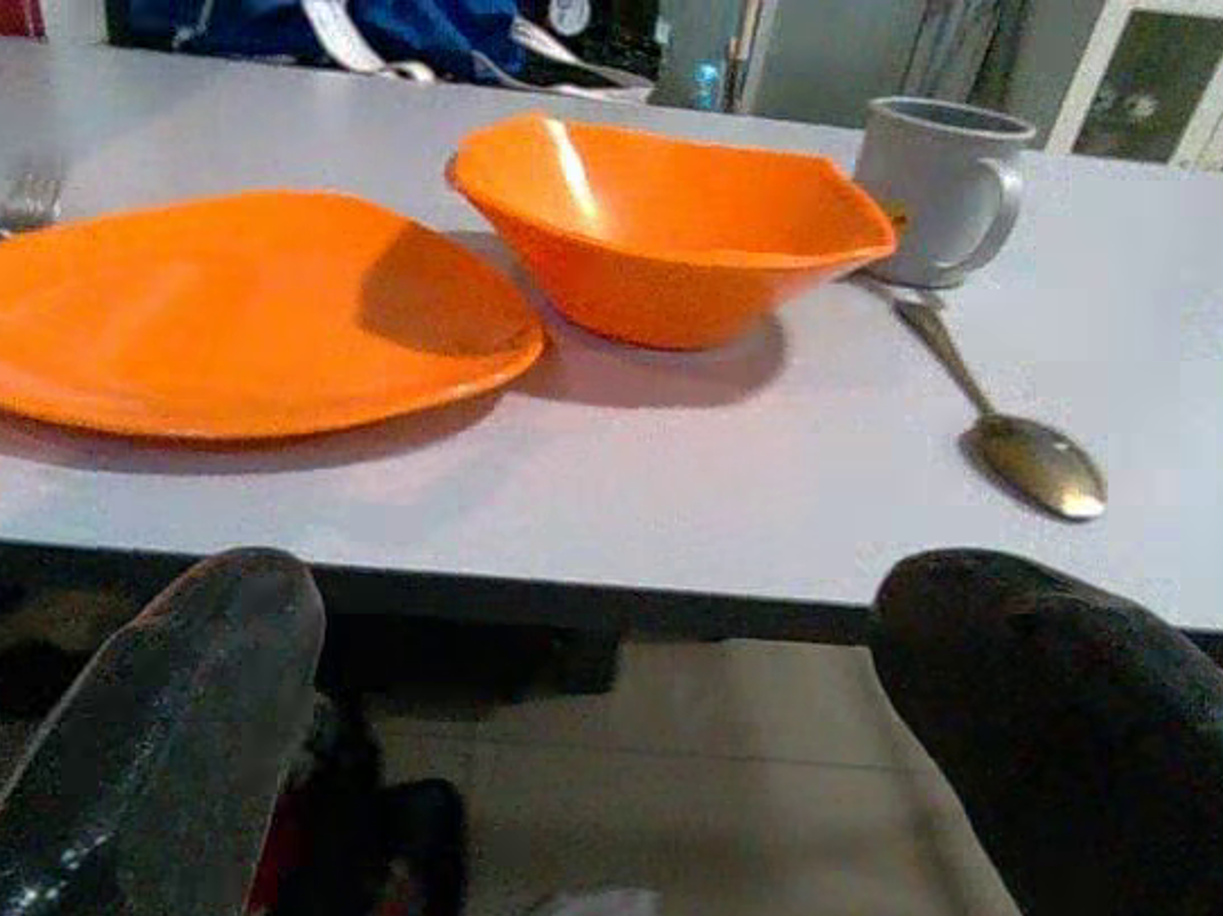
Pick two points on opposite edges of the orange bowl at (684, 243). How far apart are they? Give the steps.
Actual size ≈ 13.0 cm
Edges: (484, 213), (852, 269)
Apparent size = √((852 - 484)² + (269 - 213)²) = 372 px
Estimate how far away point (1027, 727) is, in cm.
7.7
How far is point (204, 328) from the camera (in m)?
0.34
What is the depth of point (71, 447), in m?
0.26
